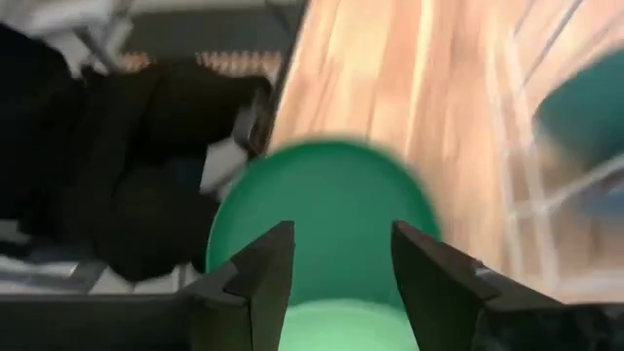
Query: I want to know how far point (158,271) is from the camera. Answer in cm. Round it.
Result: About 59 cm.
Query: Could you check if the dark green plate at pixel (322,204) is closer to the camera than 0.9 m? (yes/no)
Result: Yes.
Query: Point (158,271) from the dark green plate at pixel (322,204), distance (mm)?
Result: About 405 mm.
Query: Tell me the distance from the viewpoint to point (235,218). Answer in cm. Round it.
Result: About 38 cm.
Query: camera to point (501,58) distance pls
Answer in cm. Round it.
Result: About 39 cm.
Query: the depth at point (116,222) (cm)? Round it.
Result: About 60 cm.
